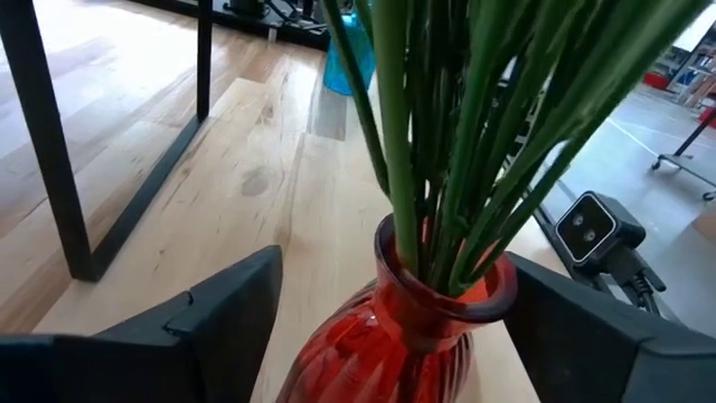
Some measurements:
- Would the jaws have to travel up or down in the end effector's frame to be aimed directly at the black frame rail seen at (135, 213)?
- down
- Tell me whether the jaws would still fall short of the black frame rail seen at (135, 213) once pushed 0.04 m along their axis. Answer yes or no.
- yes
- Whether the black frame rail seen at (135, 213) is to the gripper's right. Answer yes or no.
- no
